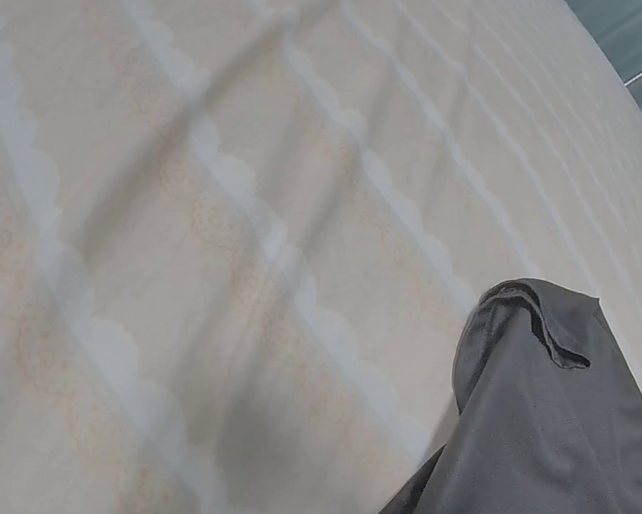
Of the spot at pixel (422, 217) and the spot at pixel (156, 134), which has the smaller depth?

spot at pixel (156, 134)

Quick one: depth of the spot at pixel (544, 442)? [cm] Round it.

15

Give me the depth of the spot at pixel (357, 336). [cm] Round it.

15

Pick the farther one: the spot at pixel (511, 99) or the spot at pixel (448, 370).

spot at pixel (511, 99)

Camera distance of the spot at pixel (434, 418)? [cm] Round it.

15

